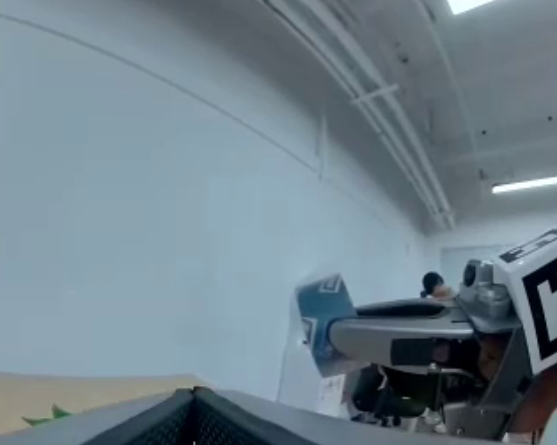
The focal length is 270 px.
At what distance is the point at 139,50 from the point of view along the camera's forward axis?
1111mm

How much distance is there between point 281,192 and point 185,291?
2.998ft

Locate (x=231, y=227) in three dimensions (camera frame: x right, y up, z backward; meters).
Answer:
(-0.233, -0.025, -1.359)

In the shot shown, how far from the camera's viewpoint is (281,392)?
1.470 metres

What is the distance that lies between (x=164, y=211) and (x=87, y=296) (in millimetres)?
481

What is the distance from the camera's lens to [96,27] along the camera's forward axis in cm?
94.5

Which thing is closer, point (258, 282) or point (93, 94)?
point (93, 94)

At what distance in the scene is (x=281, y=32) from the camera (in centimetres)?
221.9

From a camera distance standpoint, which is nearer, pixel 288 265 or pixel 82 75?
pixel 82 75

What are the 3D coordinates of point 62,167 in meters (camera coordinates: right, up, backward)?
(-0.757, 0.230, -0.760)

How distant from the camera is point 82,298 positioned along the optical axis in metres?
0.735

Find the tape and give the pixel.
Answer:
[323,316]

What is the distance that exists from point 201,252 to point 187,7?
155.5cm

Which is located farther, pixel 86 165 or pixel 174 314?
pixel 174 314

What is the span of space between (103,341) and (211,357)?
21.03 inches

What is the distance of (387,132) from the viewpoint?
253.3cm

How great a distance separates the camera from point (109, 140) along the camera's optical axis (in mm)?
922

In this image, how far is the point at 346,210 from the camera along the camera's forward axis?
2434 mm
